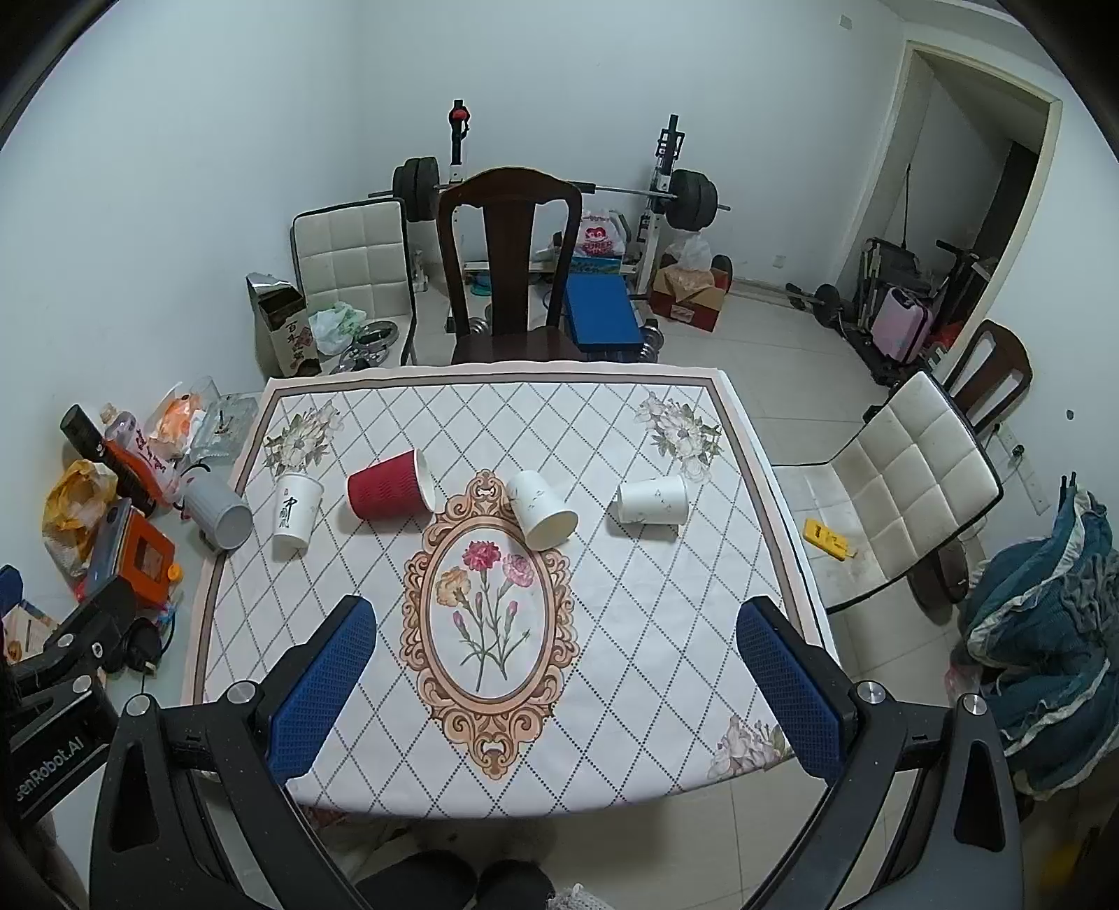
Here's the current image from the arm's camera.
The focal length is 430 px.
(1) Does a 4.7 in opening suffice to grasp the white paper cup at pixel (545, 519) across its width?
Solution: yes
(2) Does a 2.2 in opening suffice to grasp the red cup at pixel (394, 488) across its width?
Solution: no
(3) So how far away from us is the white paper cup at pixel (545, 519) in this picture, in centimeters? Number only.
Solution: 50.6
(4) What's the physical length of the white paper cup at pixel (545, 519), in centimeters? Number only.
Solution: 10.1
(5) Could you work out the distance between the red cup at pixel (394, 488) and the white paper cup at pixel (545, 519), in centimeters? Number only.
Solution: 19.3
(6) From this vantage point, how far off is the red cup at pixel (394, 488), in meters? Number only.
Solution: 0.511
